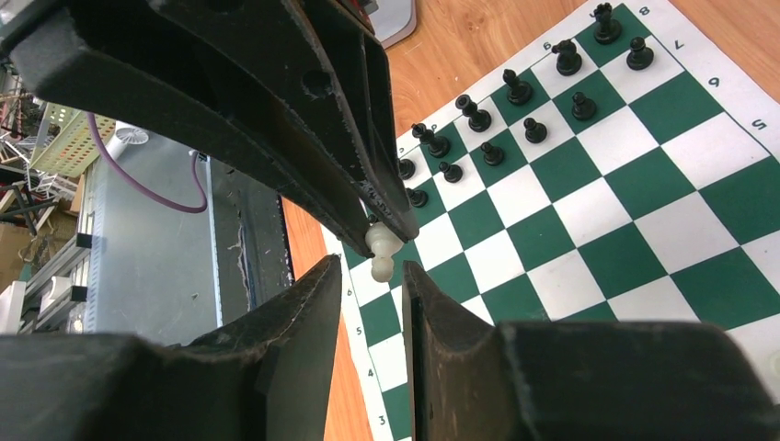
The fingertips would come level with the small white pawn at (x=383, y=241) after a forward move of 1.1 cm.
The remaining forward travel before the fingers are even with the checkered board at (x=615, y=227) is 7.6 cm.
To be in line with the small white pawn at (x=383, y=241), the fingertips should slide 0.5 cm to the right.
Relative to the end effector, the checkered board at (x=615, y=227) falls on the right.
